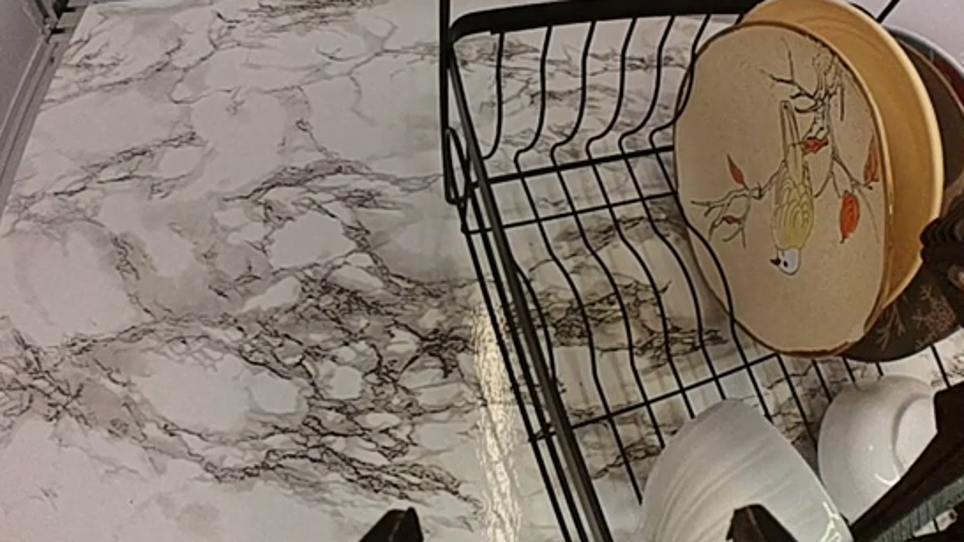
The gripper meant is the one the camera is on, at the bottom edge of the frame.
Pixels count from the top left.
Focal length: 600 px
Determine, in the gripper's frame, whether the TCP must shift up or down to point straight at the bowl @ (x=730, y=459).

down

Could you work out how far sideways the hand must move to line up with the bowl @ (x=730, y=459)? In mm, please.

right by 56 millimetres

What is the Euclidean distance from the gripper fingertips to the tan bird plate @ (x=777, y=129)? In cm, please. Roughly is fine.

28 centimetres

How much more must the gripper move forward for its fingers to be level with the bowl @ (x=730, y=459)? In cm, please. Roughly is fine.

9 centimetres

